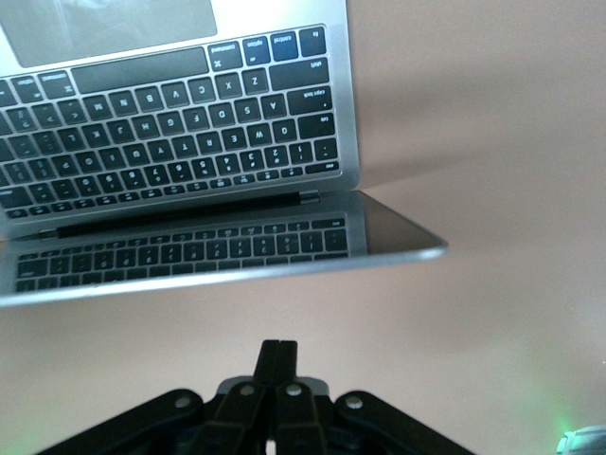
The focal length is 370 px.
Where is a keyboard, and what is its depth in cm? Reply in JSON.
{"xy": [230, 116], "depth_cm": 26.2}
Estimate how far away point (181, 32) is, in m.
0.236
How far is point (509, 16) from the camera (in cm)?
24.6
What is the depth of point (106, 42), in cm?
23.8
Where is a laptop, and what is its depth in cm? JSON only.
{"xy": [177, 132], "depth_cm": 26.6}
